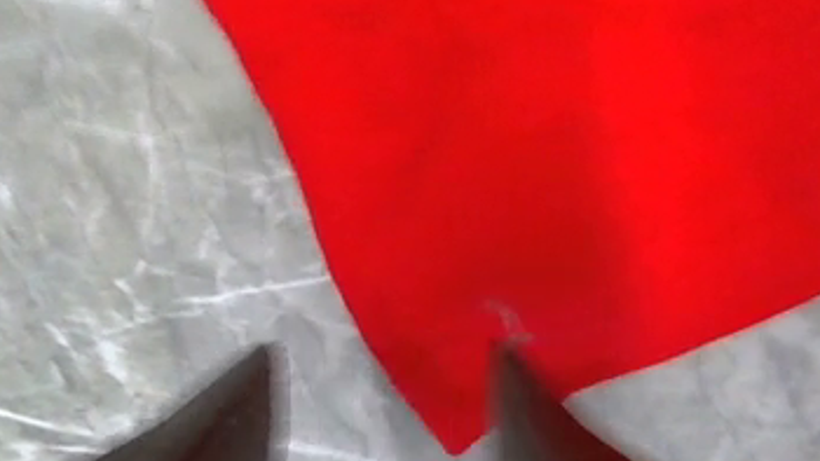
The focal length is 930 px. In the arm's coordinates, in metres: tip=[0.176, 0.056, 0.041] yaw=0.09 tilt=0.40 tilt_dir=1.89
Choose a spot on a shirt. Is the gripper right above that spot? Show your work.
Shirt: at (631, 24)
Going straight down, the gripper lands at: (404, 270)
Offset right in the picture: about 0.037 m
Offset up in the picture: about 0.048 m
Picture right, in the arm's axes = (cos(yaw), sin(yaw)) = (cos(0.09), sin(0.09)) = (0.996, 0.090)
Picture up, in the arm's axes = (-sin(yaw), cos(yaw)) = (-0.090, 0.996)
Move = offset right * picture right + offset up * picture up = 0.037 * (0.996, 0.090) + 0.048 * (-0.090, 0.996) = (0.033, 0.051) m
Goal = tip + move = (0.176, 0.056) + (0.033, 0.051) = (0.209, 0.107) m
Length of the move = sqrt(0.033^2 + 0.051^2) = 0.061 m
Lined up (within 0.02 m)? 0.061 >= 0.02, so no
